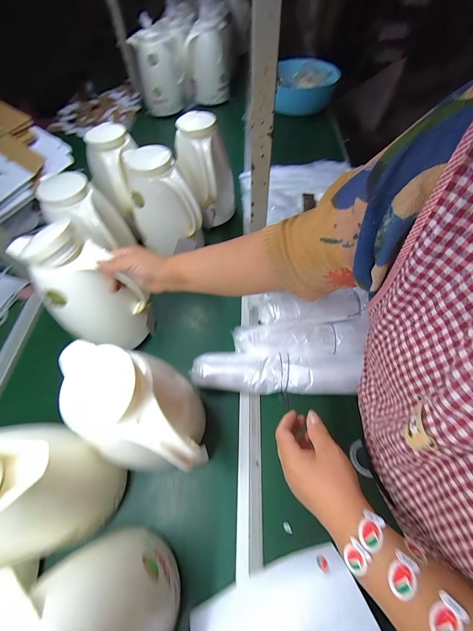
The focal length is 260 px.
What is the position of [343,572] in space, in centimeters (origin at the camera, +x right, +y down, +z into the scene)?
(14.8, 35.7, 36.6)

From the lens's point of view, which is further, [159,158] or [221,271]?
[159,158]

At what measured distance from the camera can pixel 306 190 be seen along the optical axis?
865mm

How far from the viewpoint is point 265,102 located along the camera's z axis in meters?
0.34

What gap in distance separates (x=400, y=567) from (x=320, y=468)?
0.297 ft

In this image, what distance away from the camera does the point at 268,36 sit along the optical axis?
0.29 meters

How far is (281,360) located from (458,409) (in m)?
0.34

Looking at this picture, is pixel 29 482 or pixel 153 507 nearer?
pixel 29 482

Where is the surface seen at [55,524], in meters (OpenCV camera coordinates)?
(-0.226, 0.262, 0.330)

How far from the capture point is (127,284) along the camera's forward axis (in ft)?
1.45

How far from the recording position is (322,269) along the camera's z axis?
1.148 ft

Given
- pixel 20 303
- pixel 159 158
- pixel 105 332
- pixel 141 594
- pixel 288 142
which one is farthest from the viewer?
pixel 288 142

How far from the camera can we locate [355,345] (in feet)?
1.75

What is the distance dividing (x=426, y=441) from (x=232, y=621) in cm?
37.9

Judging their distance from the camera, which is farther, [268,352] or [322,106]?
[322,106]

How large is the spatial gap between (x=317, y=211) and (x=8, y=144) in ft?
2.88

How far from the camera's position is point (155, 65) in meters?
1.14

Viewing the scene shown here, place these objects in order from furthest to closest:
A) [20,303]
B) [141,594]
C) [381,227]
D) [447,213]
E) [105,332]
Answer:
1. [20,303]
2. [105,332]
3. [141,594]
4. [381,227]
5. [447,213]

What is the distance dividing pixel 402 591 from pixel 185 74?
1.70 meters

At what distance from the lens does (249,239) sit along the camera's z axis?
400 mm

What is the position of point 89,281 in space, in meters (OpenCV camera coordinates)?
(-0.239, -0.055, 0.426)

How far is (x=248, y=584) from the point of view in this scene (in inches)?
15.10

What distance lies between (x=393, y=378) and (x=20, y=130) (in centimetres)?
106.7
